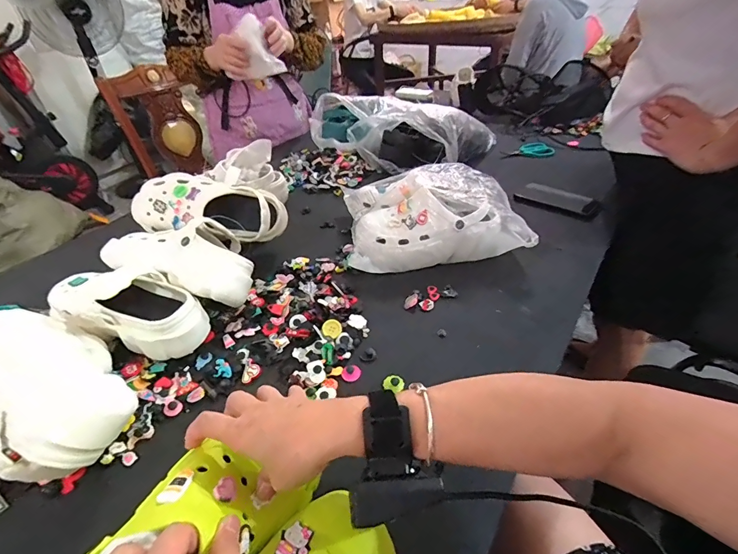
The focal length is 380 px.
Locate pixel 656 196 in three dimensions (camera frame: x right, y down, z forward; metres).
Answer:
(0.563, -0.157, 0.751)

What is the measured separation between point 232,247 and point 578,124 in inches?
42.38

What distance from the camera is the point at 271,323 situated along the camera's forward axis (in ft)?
1.976

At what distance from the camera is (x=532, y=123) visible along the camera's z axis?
116.4 cm

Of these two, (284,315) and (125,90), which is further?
(125,90)

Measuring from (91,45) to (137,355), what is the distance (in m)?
2.476

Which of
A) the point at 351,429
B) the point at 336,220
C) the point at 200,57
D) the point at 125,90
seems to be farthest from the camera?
the point at 125,90

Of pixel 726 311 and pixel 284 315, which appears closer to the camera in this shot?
pixel 284 315

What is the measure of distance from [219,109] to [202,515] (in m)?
1.204

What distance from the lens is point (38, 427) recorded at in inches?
14.85

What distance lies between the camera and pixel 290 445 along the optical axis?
11.60 inches

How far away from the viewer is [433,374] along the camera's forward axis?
52.5 cm

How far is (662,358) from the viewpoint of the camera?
0.933 meters

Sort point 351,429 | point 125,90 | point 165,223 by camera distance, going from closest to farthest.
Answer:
point 351,429 → point 165,223 → point 125,90

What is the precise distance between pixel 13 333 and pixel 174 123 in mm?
1460

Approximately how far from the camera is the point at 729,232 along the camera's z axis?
766 millimetres

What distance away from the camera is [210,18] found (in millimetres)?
1074

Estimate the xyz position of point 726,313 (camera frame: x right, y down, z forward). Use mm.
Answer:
(823, 83, 883)

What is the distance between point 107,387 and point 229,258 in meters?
0.226

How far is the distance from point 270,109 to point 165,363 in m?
0.949

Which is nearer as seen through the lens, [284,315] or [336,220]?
[284,315]

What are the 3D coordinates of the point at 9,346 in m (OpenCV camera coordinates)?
(-0.422, 0.082, 0.450)

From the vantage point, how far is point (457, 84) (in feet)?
4.496
